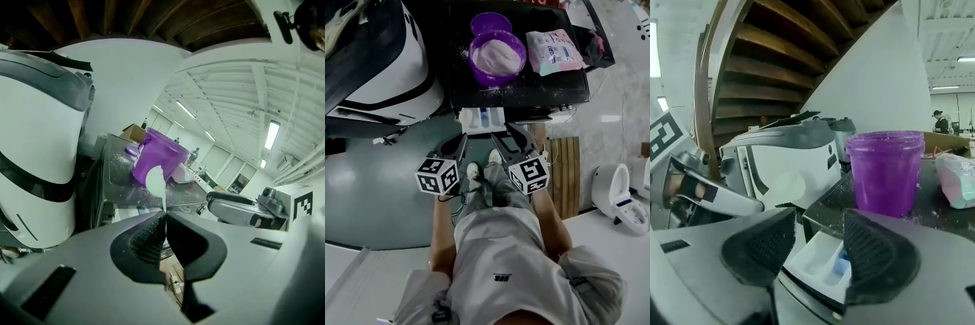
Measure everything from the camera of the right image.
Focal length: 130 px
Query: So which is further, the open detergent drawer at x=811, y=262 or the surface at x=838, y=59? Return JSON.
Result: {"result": "surface at x=838, y=59"}
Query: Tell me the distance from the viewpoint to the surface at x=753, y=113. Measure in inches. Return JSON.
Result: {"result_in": 57.3}
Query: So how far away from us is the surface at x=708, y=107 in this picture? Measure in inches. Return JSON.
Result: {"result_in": 40.8}
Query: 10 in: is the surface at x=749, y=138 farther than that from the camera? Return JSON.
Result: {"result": true}
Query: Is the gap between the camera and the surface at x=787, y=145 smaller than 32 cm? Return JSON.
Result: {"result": false}
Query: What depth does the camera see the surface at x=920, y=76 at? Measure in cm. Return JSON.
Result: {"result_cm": 92.5}
